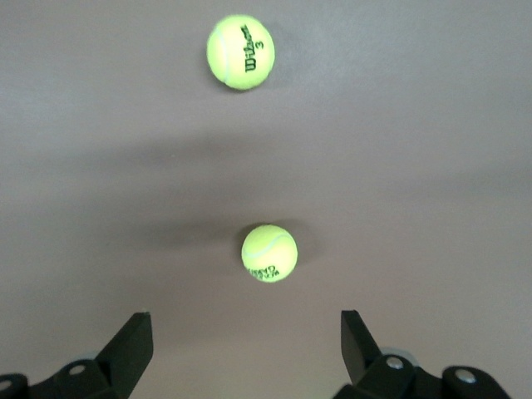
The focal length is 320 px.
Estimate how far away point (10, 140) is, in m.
0.373
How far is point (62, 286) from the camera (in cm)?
43.7
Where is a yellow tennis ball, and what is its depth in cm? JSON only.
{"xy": [241, 50], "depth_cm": 29.8}
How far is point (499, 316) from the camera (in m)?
0.475
